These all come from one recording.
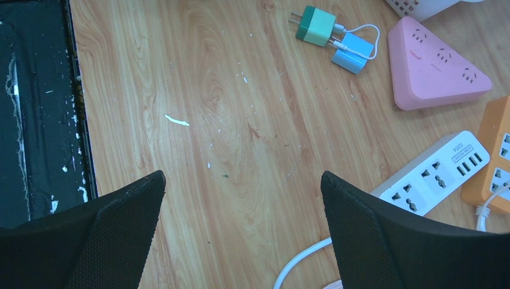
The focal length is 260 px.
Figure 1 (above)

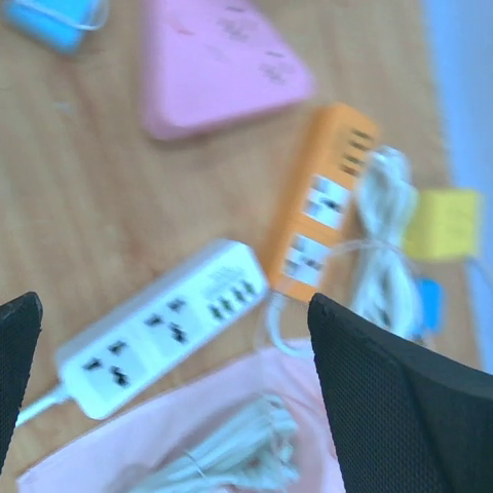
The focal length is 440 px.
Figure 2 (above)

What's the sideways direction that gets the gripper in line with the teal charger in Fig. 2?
Left
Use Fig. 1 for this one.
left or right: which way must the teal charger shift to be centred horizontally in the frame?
Left
